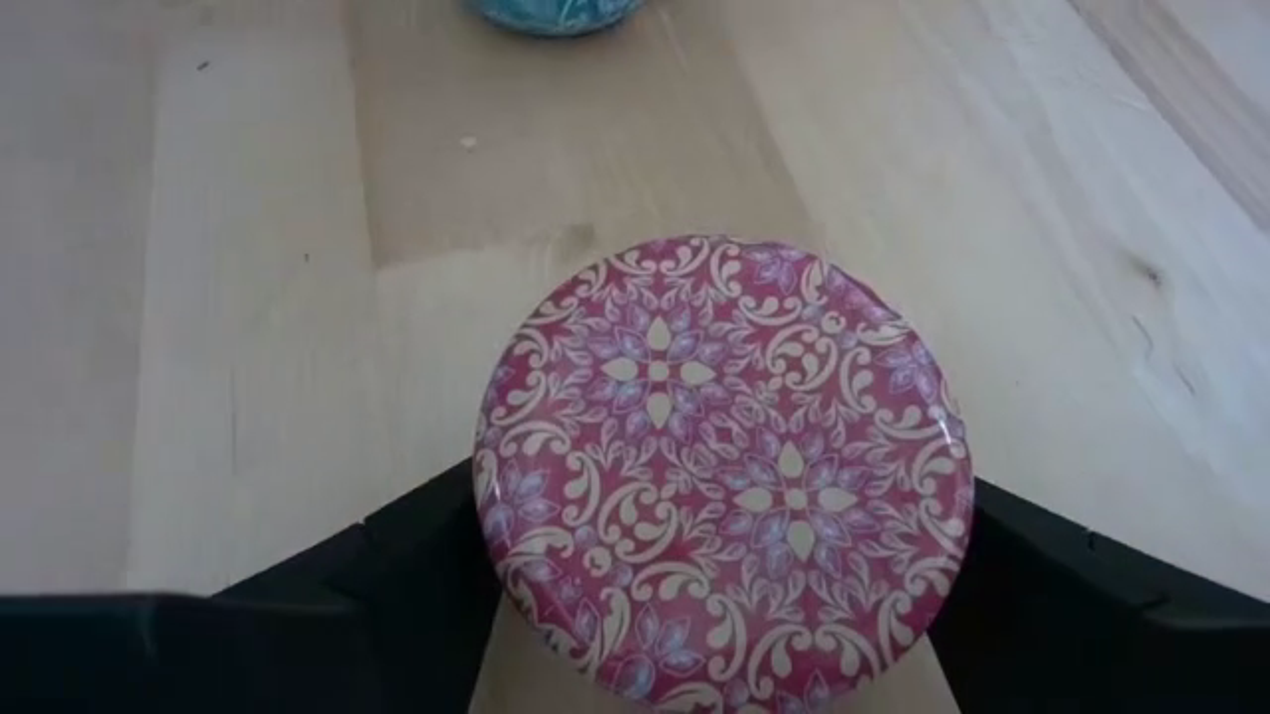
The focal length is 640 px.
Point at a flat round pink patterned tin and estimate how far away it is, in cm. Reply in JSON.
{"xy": [725, 447], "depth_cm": 7.8}
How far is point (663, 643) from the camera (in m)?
0.071
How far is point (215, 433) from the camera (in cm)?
12.2
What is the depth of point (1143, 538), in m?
0.113
